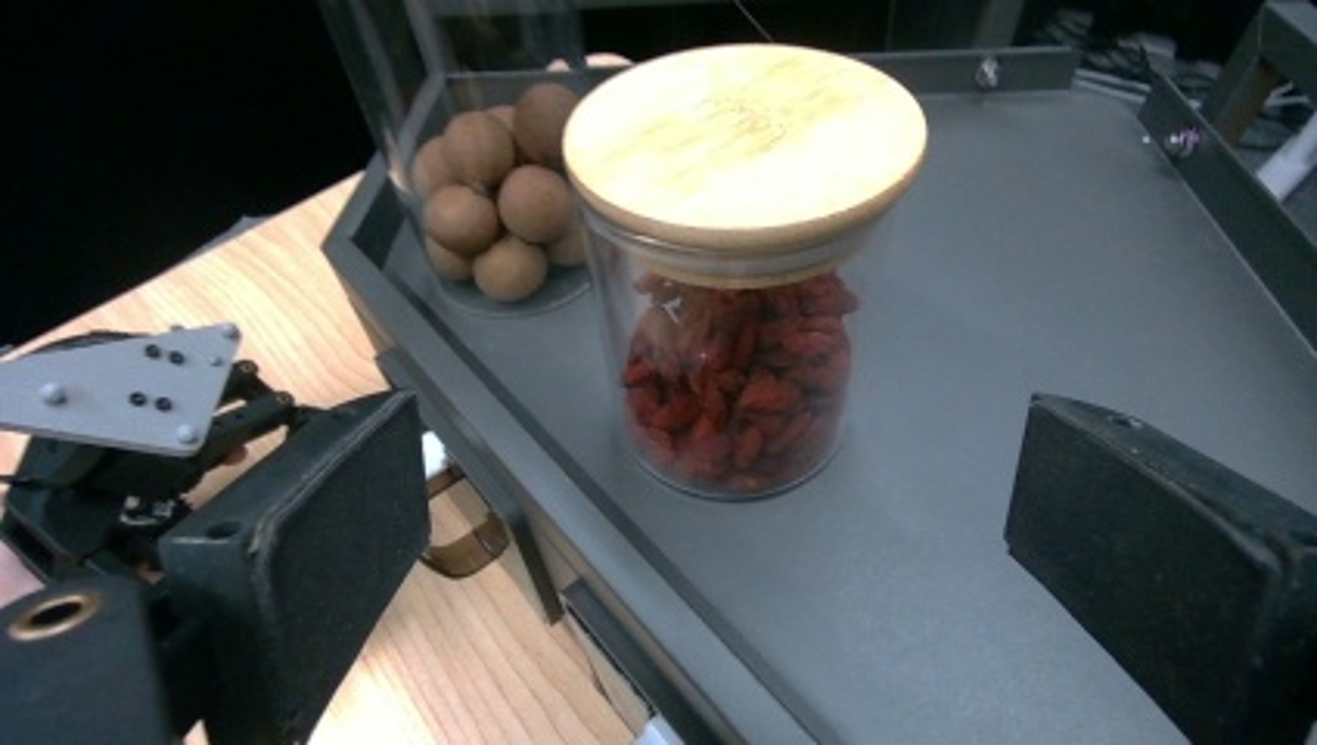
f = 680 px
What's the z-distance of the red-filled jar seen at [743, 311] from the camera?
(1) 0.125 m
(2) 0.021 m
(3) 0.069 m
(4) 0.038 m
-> (1)
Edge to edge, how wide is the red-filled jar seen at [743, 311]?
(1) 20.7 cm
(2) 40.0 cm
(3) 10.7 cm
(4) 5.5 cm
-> (4)
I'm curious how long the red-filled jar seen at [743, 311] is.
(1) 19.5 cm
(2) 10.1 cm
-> (2)
